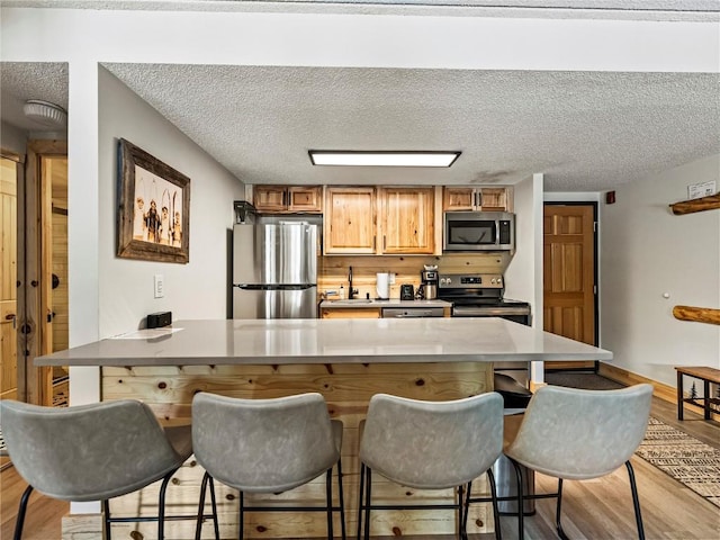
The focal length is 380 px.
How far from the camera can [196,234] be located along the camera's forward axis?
290cm

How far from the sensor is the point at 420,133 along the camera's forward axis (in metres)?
2.59

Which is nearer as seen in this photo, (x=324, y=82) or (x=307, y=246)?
(x=324, y=82)

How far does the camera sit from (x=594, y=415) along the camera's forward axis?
1267 mm

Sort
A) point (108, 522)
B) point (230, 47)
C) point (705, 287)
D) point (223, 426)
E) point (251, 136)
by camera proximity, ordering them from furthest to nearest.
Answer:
1. point (705, 287)
2. point (251, 136)
3. point (230, 47)
4. point (108, 522)
5. point (223, 426)

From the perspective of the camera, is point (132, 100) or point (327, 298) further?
point (327, 298)

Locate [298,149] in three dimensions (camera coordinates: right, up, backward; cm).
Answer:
(-48, 95, -296)

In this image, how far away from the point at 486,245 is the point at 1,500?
427 centimetres

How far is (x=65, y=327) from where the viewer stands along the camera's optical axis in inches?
179

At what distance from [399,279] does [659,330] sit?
270 centimetres

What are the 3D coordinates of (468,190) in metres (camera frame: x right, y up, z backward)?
(1.21, 0.89, -4.21)

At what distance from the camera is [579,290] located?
4.72 meters

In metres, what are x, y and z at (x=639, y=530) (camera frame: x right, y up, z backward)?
(1.04, -0.97, -1.41)

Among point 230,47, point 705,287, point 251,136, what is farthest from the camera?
point 705,287

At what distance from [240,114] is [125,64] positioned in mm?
644

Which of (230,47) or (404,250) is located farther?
(404,250)

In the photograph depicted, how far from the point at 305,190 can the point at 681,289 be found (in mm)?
3858

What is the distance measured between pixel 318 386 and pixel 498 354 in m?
0.81

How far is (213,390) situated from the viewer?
1.71 metres

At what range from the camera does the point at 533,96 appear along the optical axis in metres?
2.07

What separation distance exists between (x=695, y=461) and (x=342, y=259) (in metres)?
3.41

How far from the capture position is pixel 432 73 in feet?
6.06

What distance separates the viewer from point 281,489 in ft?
4.06
